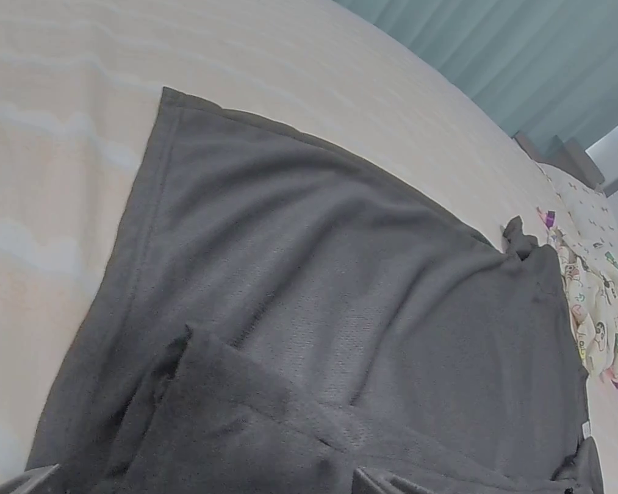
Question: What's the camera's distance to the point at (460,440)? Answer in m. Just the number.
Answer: 0.172

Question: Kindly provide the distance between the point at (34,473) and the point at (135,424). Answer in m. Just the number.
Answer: 0.036

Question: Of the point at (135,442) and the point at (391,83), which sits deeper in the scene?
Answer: point at (391,83)

